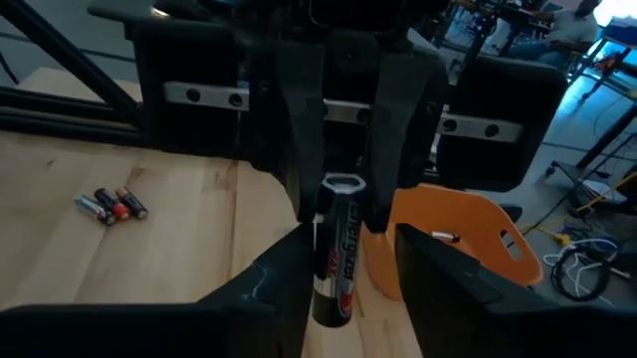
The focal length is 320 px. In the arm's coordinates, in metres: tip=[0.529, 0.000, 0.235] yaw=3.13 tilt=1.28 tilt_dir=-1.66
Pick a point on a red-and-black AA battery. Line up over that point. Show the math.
Red-and-black AA battery: at (336, 286)
Spot straight below the gripper: (351, 236)
Error right in the picture ≈ -0.006 m
Error up in the picture ≈ -0.018 m
Picture right, in the arm's axes = (cos(yaw), sin(yaw)) = (cos(3.13), sin(3.13)) = (-1.000, 0.012)
Picture up, in the arm's axes = (-sin(yaw), cos(yaw)) = (-0.012, -1.000)
Move = error right × picture right + error up × picture up = -0.006 × (-1.000, 0.012) + (-0.018) × (-0.012, -1.000) = (0.006, 0.018) m
Goal = tip + move = (0.529, 0.000) + (0.006, 0.018) = (0.535, 0.018) m
Length of the move = √(0.006² + 0.018²) = 0.019 m
Already lined up (within 0.02 m)? 0.019 < 0.02, so yes
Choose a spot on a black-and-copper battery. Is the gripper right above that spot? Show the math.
Black-and-copper battery: at (87, 204)
Spot straight below the gripper: (351, 236)
Error right in the picture ≈ -0.222 m
Error up in the picture ≈ 0.188 m
Picture right, in the arm's axes = (cos(yaw), sin(yaw)) = (cos(3.13), sin(3.13)) = (-1.000, 0.012)
Picture up, in the arm's axes = (-sin(yaw), cos(yaw)) = (-0.012, -1.000)
Move = error right × picture right + error up × picture up = -0.222 × (-1.000, 0.012) + 0.188 × (-0.012, -1.000) = (0.220, -0.191) m
Goal = tip + move = (0.529, 0.000) + (0.220, -0.191) = (0.749, -0.191) m
Length of the move = √(0.220² + (-0.191)²) = 0.291 m
Lined up (within 0.02 m)? 0.291 ≥ 0.02, so no
